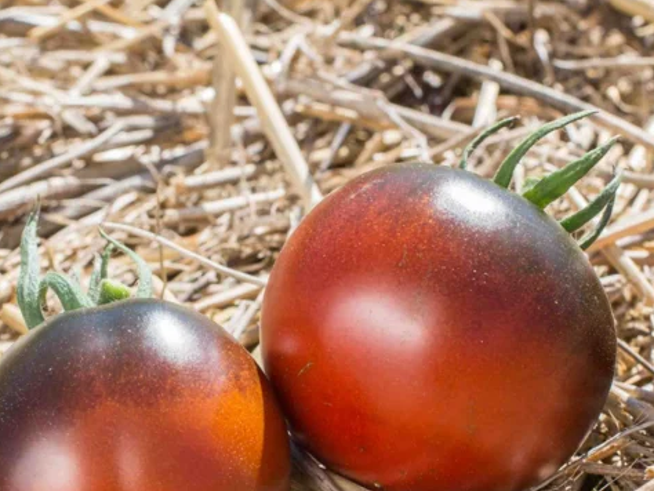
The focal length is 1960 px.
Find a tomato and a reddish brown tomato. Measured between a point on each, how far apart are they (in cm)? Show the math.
Tomato: pixel (123, 465), depth ~ 24.4 cm
Reddish brown tomato: pixel (436, 337), depth ~ 25.2 cm
Gap across the image ~ 4.2 cm
Depth gap = 25.2 - 24.4 = 0.8 cm
Straight-line distance = sqrt(gap across the image**2 + depth gap**2) = sqrt(4.2**2 + 0.8**2) = 4.3 cm
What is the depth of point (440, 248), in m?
0.253
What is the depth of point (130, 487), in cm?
24.4
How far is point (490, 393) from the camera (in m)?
0.253
